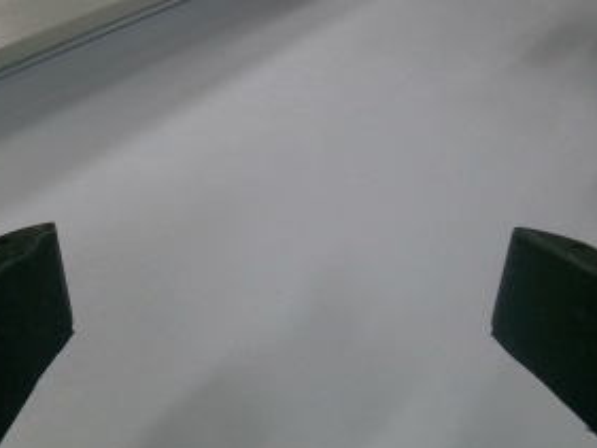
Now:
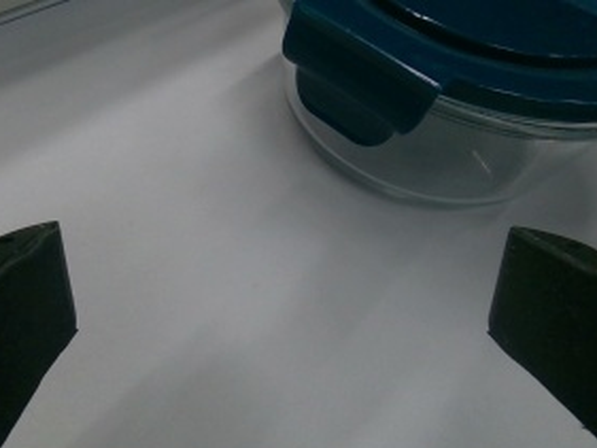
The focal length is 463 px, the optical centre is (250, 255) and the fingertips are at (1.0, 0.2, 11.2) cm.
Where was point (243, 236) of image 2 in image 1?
[266, 246]
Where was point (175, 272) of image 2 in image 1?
[202, 282]
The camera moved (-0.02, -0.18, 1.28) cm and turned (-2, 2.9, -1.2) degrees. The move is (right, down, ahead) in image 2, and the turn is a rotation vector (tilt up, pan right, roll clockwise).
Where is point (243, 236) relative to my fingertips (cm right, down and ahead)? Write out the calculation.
In image 1: (266, 246)
Lens distortion: small
Corrected for the turn = (266, 246) rotated by (2, -2.9, 1.2) degrees = (243, 230)
Parallax in y = 230 - 236 = -6 px, too small to triangulate
Estimated depth: about 16.7 cm
Right of the camera = (x - centre x) * depth / focal length = (243 - 250) * 16.7 / 463 = -0.3 cm
Down from the camera = (y - centre y) * depth / focal length = (236 - 255) * 16.7 / 463 = -0.7 cm
From the fingertips = (right, down, depth) - fingertips = (-0.3, -0.7, 16.7) - (1.0, 0.2, 11.2) = (-1.3, -0.9, 5.5) cm
Between the fingers? no
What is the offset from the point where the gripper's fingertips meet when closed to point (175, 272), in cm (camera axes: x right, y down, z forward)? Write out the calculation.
In image 1: (202, 282)
Lens distortion: small
Corrected for the turn = (202, 282) rotated by (2, -2.9, 1.2) degrees = (178, 265)
Parallax in y = 265 - 272 = -7 px, too small to triangulate
Estimated depth: about 15.6 cm
Right of the camera = (x - centre x) * depth / focal length = (175 - 250) * 15.6 / 463 = -2.5 cm
Down from the camera = (y - centre y) * depth / focal length = (272 - 255) * 15.6 / 463 = 0.6 cm
From the fingertips = (right, down, depth) - fingertips = (-2.5, 0.6, 15.6) - (1.0, 0.2, 11.2) = (-3.5, 0.4, 4.4) cm
Between the fingers? no
